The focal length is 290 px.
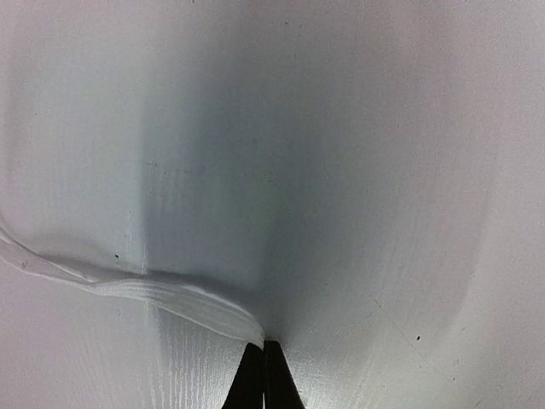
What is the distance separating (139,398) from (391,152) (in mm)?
149

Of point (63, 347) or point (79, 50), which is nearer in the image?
point (79, 50)

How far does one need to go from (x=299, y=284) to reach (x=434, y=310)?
0.05 m

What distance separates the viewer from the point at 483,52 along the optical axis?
2.53 inches

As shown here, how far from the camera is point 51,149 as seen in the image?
81 mm

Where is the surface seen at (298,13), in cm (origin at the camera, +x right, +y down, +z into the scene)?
(0.7, -5.1, 6.7)

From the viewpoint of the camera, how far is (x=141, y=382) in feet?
0.35

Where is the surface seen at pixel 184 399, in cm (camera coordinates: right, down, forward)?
(-3.9, 8.7, 10.7)

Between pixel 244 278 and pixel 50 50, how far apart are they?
10.4cm

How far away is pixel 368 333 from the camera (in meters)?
0.09

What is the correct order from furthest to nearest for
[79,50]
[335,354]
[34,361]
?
[34,361], [335,354], [79,50]

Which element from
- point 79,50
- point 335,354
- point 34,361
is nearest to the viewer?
point 79,50

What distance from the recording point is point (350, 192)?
3.09 inches

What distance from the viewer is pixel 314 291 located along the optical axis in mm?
87

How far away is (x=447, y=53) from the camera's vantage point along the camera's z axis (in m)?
0.07

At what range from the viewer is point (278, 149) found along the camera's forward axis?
0.08 metres

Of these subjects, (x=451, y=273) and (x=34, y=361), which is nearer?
(x=451, y=273)

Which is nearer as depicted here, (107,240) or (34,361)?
(107,240)

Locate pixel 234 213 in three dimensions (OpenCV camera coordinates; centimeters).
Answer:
(-1.1, 0.3, 8.2)

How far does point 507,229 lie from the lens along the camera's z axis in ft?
0.25

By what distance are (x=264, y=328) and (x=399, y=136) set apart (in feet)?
0.24

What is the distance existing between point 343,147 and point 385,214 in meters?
0.02

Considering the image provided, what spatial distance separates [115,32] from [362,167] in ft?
0.28
